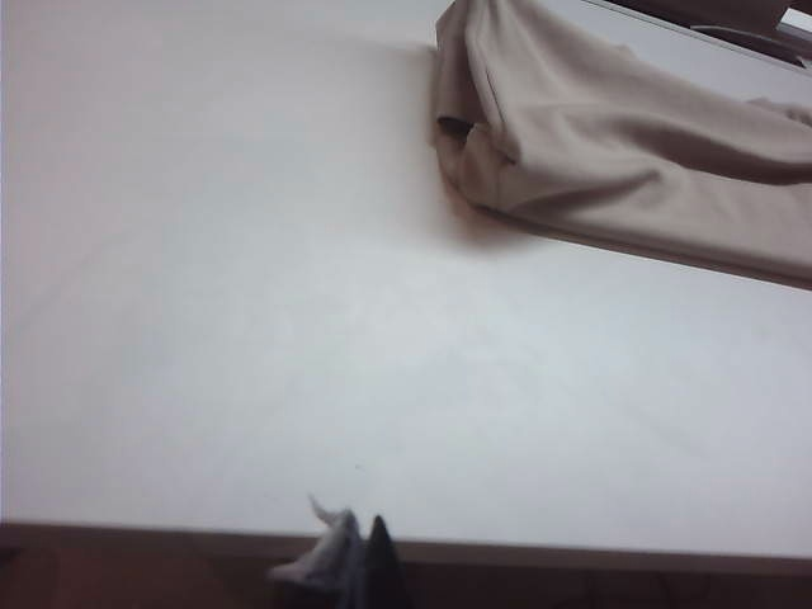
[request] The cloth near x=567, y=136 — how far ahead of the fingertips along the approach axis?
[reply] ~10.9 inches
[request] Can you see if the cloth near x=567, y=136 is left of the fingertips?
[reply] no
